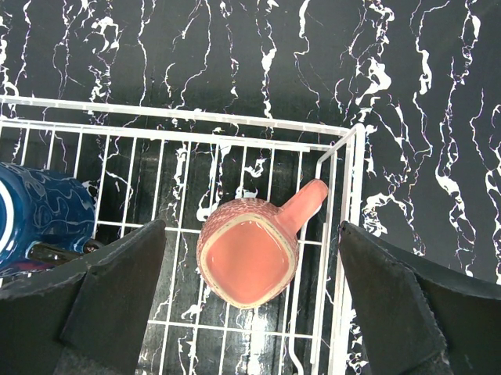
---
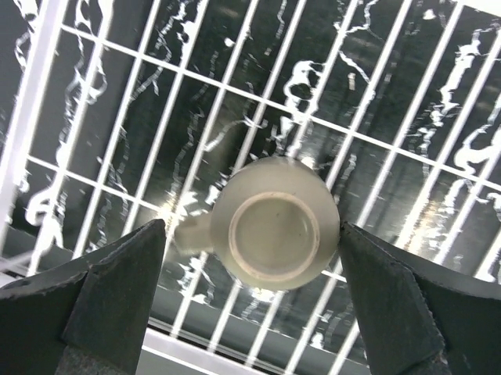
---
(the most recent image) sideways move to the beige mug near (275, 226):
right: 1.1 centimeters
